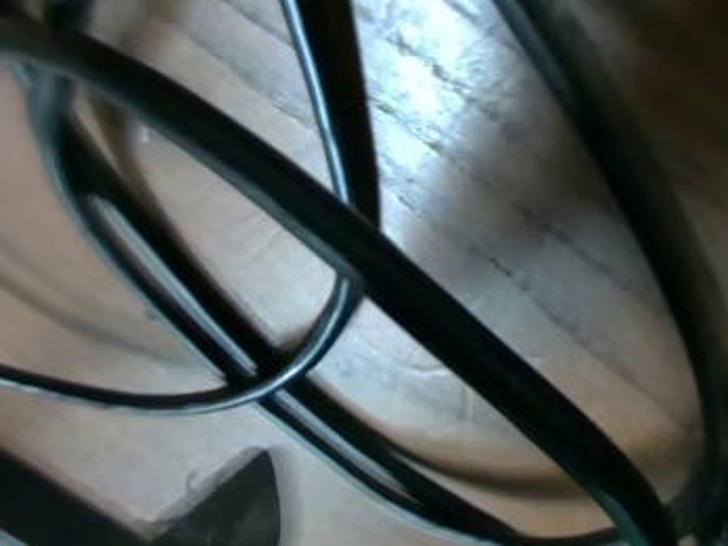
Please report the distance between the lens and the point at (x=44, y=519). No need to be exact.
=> About 26 cm
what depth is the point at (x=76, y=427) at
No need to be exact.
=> About 21 cm
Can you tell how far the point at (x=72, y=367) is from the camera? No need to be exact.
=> About 19 cm
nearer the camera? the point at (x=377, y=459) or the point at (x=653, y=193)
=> The point at (x=653, y=193)
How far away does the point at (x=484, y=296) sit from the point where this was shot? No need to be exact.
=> About 10 cm
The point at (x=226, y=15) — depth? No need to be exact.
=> About 9 cm
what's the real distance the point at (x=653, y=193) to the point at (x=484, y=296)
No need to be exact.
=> About 3 cm
